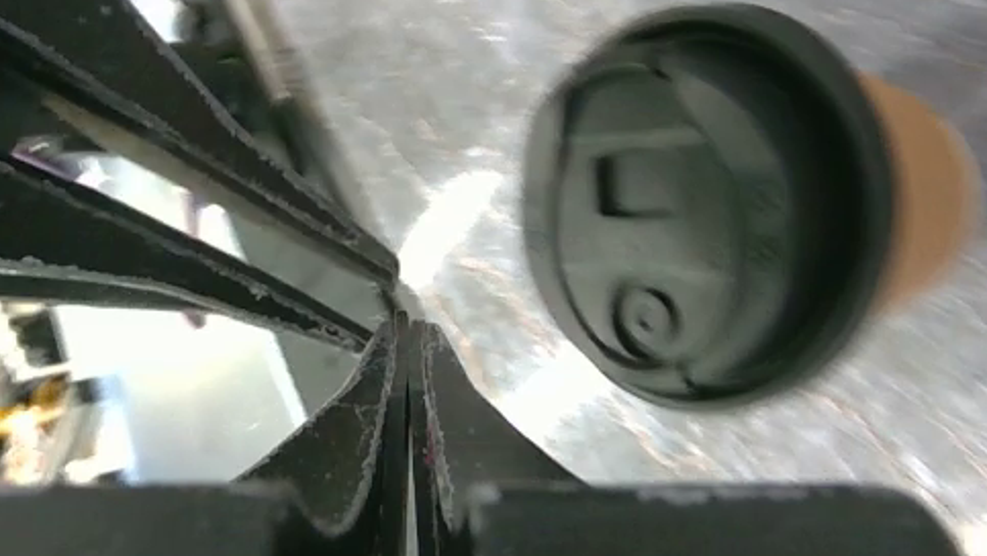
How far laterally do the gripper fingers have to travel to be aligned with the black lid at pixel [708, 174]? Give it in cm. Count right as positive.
+5.7
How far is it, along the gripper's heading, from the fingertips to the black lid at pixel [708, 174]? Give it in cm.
2.6
